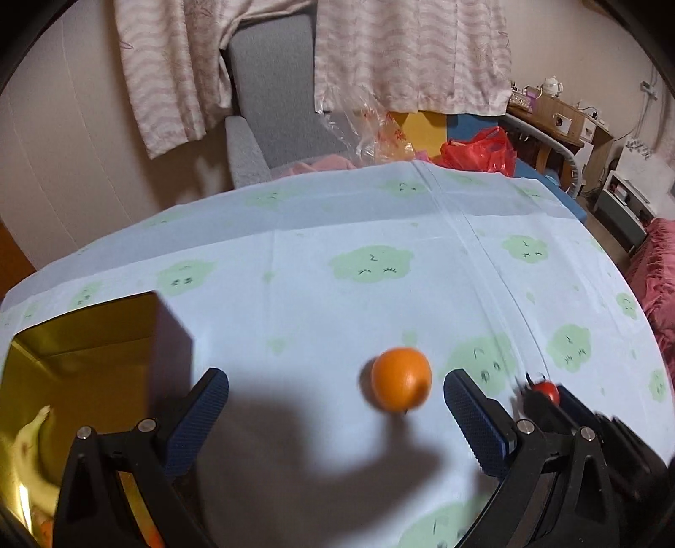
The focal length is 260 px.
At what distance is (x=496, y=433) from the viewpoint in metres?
0.061

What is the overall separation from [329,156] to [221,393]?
488mm

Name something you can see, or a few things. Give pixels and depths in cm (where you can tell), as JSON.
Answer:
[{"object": "banana", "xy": [25, 447]}, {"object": "red bag", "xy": [481, 152], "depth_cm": 57.4}, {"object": "gold tin", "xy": [85, 337]}, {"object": "orange", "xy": [401, 378], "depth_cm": 12.9}, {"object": "tomato", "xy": [546, 392], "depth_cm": 11.4}]

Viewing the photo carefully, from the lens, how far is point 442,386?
0.496 feet

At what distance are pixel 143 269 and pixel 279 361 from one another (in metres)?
0.200

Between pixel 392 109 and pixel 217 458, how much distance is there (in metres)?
0.908

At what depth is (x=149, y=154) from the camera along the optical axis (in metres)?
0.610

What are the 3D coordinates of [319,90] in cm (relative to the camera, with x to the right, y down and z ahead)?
(-4.8, -63.3, 62.1)

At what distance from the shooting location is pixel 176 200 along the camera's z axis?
967mm

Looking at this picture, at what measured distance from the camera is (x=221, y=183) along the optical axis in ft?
3.321

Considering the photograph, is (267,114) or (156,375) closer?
(156,375)

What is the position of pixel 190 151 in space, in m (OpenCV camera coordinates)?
(-0.605, -0.596, 0.840)

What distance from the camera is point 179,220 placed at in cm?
27.9

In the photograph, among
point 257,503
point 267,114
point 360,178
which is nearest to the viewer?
point 257,503

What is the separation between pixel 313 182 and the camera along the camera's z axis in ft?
0.990

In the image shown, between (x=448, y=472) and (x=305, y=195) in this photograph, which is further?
(x=305, y=195)

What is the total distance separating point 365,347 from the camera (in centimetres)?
17.2

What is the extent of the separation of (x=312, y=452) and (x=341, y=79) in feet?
2.927
